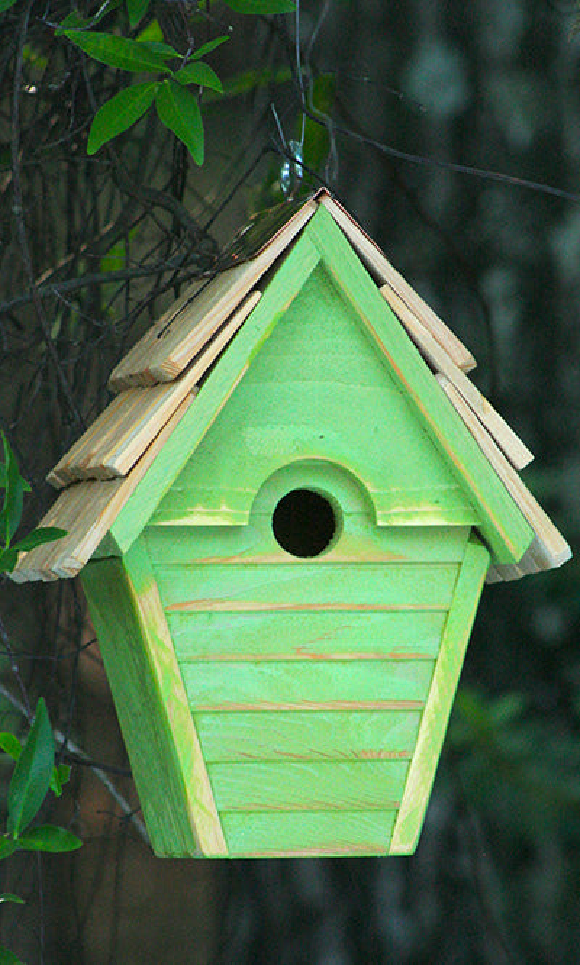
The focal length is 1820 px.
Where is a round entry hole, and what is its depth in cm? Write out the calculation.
Pixel: (303, 523)
Edges: (297, 490), (309, 555)
Size in pixels = √((309 − 297)² + (555 − 490)²) = 66 px
True size ≈ 3.0 cm
Depth = focal length × true size ÷ size in pixels = 1820 × 3.0 ÷ 66 = 82.7 cm
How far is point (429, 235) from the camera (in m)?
1.025
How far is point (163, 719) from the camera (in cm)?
71.1
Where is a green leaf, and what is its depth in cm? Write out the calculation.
Pixel: (31, 773)
Edges: (16, 835), (42, 699)
Size in pixels = √((42 − 16)² + (835 − 699)²) = 138 px
True size ≈ 5.1 cm
Depth = focal length × true size ÷ size in pixels = 1820 × 5.1 ÷ 138 = 67.3 cm
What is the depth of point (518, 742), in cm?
95.3
